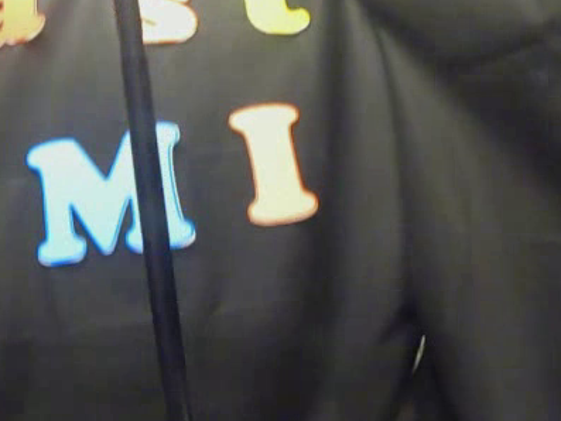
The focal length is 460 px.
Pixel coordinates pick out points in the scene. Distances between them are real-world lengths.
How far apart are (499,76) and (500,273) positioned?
0.365 metres

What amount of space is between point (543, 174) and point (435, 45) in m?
0.387

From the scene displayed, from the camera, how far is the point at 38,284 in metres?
0.826

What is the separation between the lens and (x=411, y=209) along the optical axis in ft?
3.149

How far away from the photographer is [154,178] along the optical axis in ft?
0.841

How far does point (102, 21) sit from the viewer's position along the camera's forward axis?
3.137 ft

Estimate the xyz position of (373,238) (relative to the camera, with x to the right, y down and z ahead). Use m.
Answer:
(0.211, 0.066, 0.996)

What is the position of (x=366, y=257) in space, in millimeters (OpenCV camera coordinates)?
(196, 115, 996)

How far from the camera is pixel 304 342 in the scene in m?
0.984

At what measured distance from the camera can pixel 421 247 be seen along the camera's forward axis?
0.921m

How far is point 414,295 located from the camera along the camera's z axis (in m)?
0.949

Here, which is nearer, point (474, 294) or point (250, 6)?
point (474, 294)

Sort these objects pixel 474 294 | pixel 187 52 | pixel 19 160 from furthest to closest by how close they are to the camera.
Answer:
pixel 187 52 > pixel 19 160 > pixel 474 294

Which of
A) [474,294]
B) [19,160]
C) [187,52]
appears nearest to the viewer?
[474,294]

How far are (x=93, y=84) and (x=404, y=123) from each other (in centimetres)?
70.3

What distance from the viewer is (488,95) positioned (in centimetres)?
71.4

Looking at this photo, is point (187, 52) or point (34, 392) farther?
point (187, 52)

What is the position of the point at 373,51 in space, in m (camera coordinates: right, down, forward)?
(0.248, -0.442, 1.042)

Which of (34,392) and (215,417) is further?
(215,417)

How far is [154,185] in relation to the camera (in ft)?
0.840

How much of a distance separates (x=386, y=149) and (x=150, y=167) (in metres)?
0.824

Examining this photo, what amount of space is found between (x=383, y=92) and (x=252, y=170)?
1.254ft

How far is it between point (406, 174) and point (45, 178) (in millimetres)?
785
